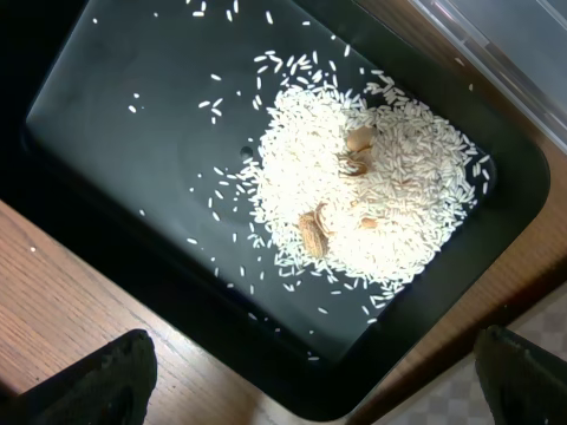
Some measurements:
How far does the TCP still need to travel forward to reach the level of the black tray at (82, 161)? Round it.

16cm.

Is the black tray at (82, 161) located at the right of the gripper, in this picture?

No.

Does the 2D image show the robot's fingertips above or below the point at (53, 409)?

Above.

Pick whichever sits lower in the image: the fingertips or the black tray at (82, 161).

The fingertips.

